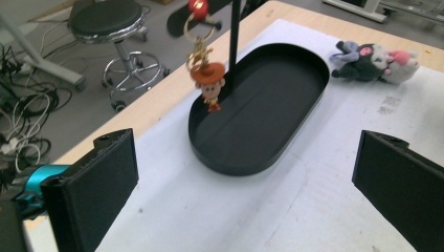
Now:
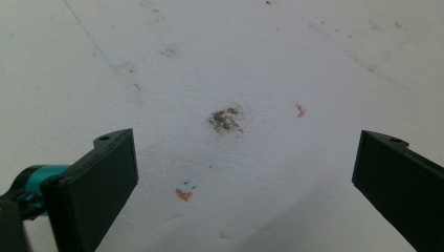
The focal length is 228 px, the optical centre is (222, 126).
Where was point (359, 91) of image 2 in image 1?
out of view
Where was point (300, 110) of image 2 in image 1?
out of view
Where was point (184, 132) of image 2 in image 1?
out of view
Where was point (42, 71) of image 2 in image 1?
out of view
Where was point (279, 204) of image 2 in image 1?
out of view
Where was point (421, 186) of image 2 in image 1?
on the gripper
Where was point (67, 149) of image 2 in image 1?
out of view
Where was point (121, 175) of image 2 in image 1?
on the gripper
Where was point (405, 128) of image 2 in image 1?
out of view
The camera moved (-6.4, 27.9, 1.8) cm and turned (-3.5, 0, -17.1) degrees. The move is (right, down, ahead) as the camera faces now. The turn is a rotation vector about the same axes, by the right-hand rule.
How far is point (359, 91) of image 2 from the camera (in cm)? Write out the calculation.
In image 1: out of view, so can't triangulate
Estimated depth ≈ 18.3 cm
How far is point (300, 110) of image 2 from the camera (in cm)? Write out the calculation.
In image 1: out of view, so can't triangulate
Estimated depth ≈ 16.3 cm
